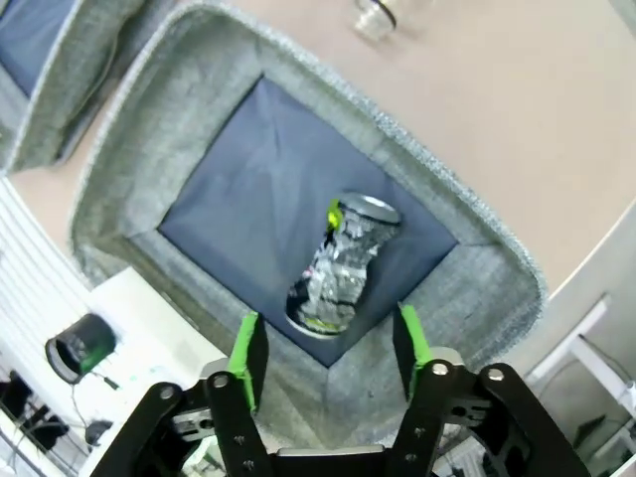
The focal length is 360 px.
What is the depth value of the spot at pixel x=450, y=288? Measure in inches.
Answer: 10.7 inches.
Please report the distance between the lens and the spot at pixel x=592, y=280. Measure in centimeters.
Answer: Looks like 110.8 centimeters.
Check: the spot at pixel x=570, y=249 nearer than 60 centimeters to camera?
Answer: Yes.
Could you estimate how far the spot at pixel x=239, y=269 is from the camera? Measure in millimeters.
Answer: Somewhere near 305 millimeters.
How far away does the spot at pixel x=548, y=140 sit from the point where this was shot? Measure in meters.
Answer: 0.261 meters from the camera.
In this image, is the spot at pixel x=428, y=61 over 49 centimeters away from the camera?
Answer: No.
